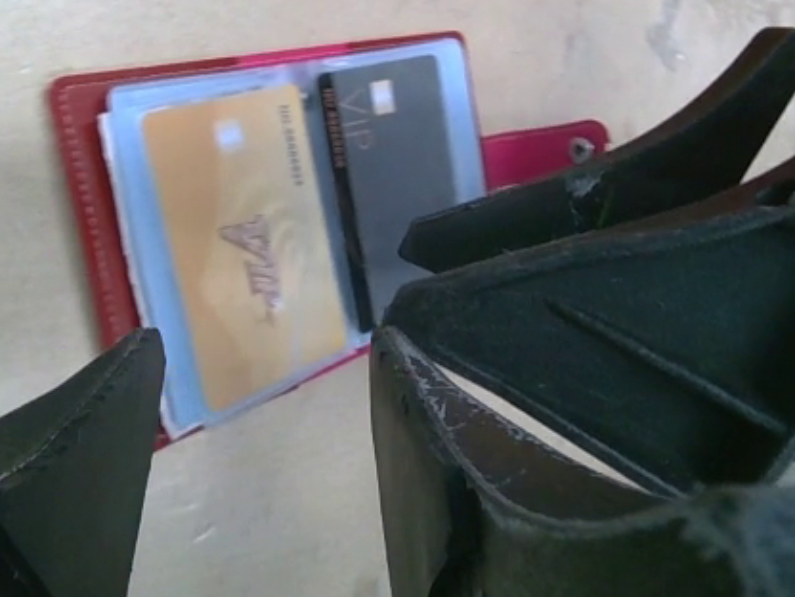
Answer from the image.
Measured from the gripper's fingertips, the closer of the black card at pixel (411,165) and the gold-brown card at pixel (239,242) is the gold-brown card.
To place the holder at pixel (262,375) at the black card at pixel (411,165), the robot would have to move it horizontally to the right in the image.
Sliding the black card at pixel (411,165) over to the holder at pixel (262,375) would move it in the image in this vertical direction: down.
